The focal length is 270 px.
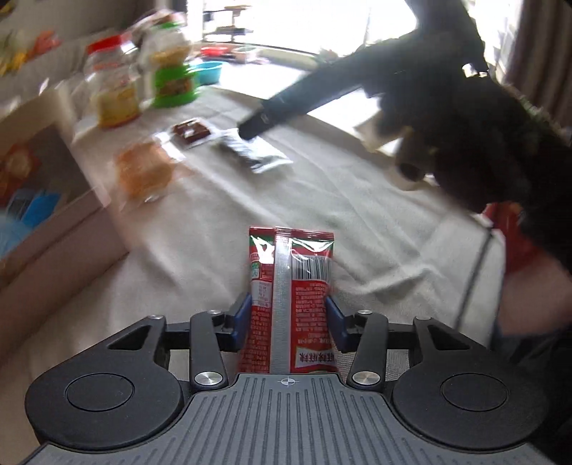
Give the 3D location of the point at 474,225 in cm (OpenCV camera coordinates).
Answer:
(20.1, -1.2, 23.4)

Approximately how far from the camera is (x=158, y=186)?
0.688ft

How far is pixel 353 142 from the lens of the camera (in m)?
0.311

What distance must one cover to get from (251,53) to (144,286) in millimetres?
3377

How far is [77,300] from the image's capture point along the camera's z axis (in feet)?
0.470

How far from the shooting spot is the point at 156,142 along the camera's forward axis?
229 millimetres

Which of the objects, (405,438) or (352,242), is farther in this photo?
(352,242)

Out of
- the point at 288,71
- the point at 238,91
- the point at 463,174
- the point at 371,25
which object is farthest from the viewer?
the point at 288,71

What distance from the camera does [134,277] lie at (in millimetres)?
168

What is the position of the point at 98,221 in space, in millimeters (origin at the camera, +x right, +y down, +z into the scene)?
(-117, -9, 136)

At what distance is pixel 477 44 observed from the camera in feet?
0.286

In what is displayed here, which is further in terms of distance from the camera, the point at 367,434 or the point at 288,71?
the point at 288,71

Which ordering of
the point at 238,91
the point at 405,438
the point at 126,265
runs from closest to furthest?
the point at 405,438, the point at 126,265, the point at 238,91

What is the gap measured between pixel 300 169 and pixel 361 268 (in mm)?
126

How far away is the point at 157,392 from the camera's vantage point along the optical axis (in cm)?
5.1

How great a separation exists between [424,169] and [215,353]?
0.527 ft

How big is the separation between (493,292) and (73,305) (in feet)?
1.100

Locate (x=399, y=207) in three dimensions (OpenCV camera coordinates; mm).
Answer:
(108, -27, 240)

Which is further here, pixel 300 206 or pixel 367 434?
pixel 300 206

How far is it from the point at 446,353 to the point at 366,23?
2959 mm

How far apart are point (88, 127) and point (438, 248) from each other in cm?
50.9

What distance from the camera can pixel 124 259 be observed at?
0.175m

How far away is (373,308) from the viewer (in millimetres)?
168
